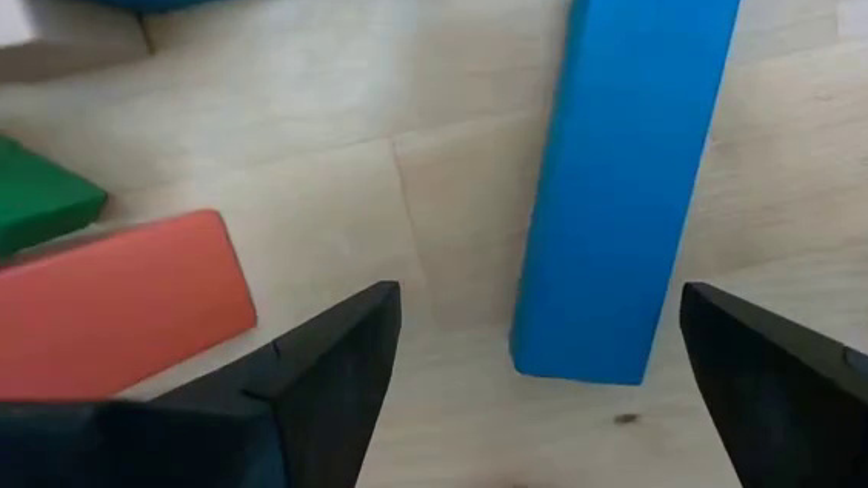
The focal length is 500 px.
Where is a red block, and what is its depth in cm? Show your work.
Location: (122, 302)
Edge pixels: (92, 239), (136, 383)
Span in pixels = √((136 - 92)² + (383 - 239)²) = 151 px
Actual span ≈ 3.0 cm
Depth = focal length · actual span / span in pixels = 500 · 3.0 / 151 = 9.9 cm
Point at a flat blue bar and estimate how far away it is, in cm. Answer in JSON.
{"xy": [630, 165], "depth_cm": 9.9}
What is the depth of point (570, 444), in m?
0.132
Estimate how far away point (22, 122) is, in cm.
10.4
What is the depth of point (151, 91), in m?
0.104
